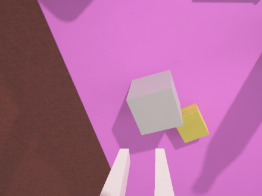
Along the gripper's pointing direction, would the block @ (154, 103) lie beyond a 9 cm advance?
Yes.
Relative to the gripper, how far over to the left or right is the block @ (154, 103)?
Right 0.5 cm.
